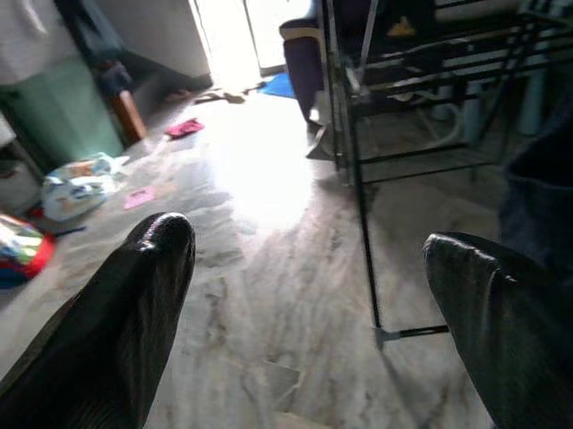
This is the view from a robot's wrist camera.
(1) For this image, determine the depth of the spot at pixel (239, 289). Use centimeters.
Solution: 105.2 cm
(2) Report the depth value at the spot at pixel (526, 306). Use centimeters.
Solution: 6.4 cm
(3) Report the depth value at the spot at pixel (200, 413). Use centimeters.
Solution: 80.0 cm
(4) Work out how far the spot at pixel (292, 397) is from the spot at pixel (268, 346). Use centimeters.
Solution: 13.8 cm
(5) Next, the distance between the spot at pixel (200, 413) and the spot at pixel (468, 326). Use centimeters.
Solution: 86.2 cm
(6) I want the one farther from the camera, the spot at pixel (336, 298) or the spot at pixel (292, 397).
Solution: the spot at pixel (336, 298)
